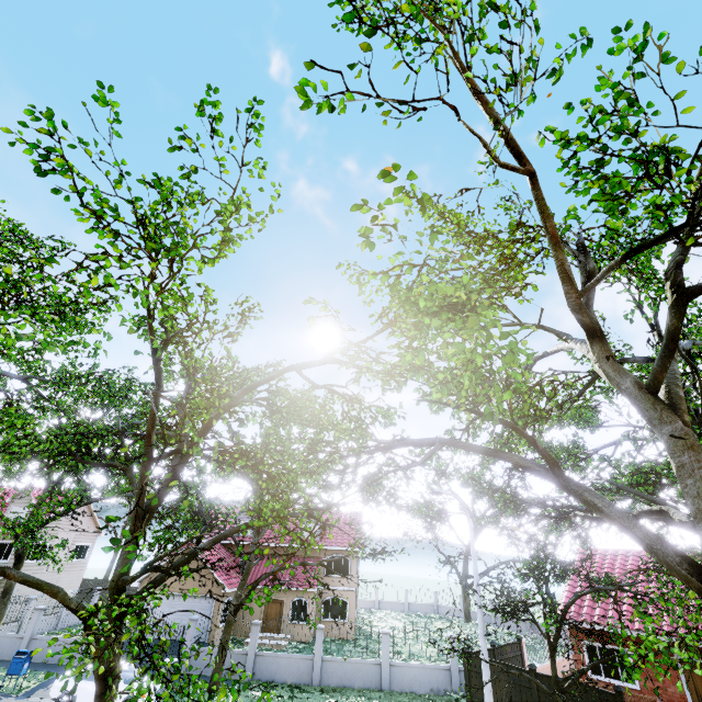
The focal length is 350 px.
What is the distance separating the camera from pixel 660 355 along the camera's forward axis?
5.06 metres

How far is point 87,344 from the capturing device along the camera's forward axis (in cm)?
555

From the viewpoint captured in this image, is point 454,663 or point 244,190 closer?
point 244,190

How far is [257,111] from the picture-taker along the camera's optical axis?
6074 mm

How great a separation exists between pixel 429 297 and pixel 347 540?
95.3 ft

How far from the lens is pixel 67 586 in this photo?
30.6 metres

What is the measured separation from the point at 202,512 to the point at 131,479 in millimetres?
2515

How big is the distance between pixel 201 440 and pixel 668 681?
2241 centimetres

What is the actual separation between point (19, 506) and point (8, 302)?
1021 inches

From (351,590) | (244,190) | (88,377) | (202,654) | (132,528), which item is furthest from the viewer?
(351,590)

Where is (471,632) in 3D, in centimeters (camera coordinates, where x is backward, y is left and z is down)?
(-3200, -1095, 2565)

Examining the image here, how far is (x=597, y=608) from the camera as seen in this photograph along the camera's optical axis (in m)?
17.5

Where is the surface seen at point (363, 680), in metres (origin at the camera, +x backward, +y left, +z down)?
(-18.72, -0.67, 17.58)

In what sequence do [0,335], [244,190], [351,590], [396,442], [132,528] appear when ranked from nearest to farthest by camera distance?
1. [0,335]
2. [244,190]
3. [396,442]
4. [132,528]
5. [351,590]

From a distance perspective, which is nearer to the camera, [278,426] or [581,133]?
[581,133]

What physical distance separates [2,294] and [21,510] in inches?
1011

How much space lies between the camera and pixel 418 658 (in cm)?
2372

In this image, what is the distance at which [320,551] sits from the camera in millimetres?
30641

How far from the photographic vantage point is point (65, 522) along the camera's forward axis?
99.0ft

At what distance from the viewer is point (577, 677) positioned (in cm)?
1098

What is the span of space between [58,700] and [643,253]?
26475 millimetres

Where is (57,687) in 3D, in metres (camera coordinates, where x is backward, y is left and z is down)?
(-15.02, 12.55, 14.38)

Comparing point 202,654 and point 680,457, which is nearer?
point 680,457
